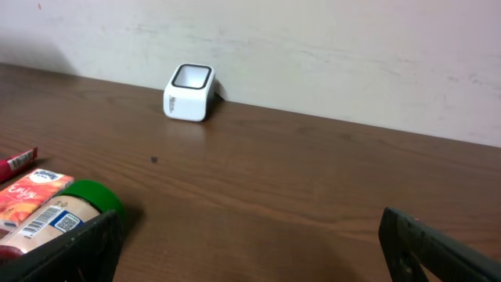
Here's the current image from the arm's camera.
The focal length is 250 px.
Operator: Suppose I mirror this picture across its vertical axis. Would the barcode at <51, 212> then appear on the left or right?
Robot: Right
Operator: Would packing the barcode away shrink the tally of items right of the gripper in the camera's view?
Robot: No
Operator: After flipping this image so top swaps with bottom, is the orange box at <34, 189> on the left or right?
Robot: Left
